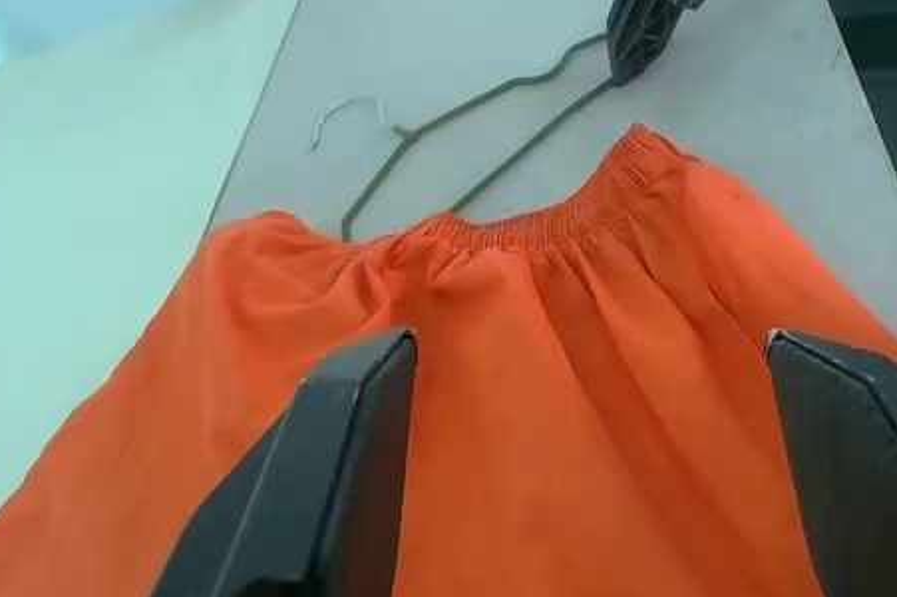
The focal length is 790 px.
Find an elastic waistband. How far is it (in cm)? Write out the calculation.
Position in the image: (643, 156)
Opposite edges: (461, 248), (678, 150)
Span in the image = √((678 - 461)² + (248 - 150)²) = 238 px
Actual span ≈ 10.7 cm
Depth = focal length · actual span / span in the image = 790 · 10.7 / 238 = 35.5 cm
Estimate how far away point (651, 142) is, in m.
0.333
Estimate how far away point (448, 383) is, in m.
0.310
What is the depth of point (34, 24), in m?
0.892
